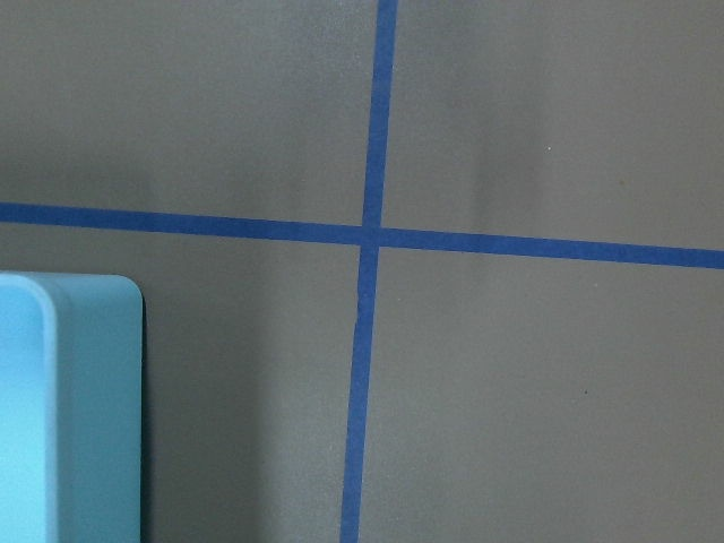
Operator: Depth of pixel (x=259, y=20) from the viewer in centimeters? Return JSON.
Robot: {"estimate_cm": 27.2}
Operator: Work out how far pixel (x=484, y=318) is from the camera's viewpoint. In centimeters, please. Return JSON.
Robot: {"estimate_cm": 28.9}
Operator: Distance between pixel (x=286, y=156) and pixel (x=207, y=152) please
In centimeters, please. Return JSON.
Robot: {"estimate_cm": 4.2}
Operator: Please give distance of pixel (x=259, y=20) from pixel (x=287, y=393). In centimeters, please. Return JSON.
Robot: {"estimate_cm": 19.9}
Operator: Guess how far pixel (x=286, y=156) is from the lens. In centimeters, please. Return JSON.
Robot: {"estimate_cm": 27.8}
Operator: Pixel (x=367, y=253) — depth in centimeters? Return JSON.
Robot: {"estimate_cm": 28.3}
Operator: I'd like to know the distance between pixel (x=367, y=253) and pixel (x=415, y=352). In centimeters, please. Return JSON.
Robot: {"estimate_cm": 6.1}
